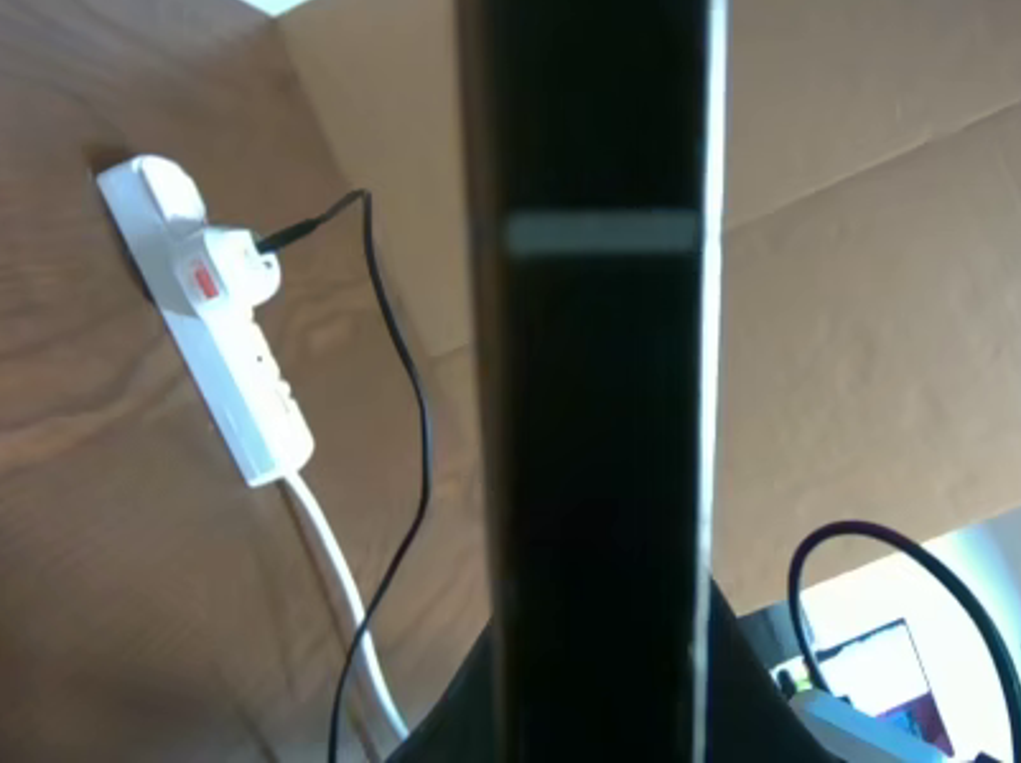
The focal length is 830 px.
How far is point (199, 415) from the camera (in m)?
0.48
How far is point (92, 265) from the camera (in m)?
0.44
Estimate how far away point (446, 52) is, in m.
0.89
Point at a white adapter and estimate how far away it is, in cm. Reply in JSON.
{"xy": [212, 278], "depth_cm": 46.5}
